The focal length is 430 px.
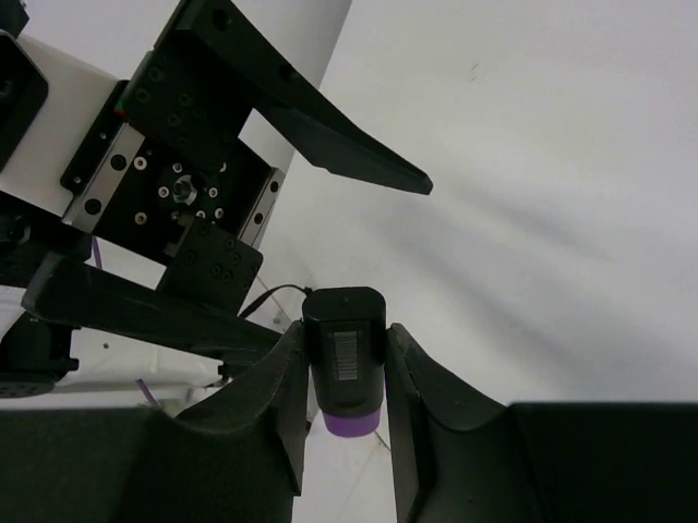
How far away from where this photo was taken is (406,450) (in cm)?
8.3

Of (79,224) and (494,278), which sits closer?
(79,224)

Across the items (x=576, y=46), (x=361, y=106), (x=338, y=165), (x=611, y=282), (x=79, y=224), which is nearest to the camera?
(x=79, y=224)

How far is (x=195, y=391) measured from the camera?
1.979 ft

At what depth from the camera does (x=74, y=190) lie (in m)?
0.166

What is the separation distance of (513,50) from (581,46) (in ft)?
0.272

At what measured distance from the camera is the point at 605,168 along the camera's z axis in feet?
1.336

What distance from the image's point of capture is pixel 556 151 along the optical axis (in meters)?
0.445

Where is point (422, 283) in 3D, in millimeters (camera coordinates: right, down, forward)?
(85, 22, 559)

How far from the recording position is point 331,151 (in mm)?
208

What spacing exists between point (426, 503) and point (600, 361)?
0.388m

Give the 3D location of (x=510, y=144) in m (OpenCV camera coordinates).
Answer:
(0.176, -0.140, 0.487)

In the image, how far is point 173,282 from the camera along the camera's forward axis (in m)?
0.191

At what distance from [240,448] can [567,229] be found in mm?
444

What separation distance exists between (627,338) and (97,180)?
410mm

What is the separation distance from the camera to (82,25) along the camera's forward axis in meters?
0.661

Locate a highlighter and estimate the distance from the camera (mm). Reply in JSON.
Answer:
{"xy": [346, 361], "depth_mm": 133}

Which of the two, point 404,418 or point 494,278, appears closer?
point 404,418
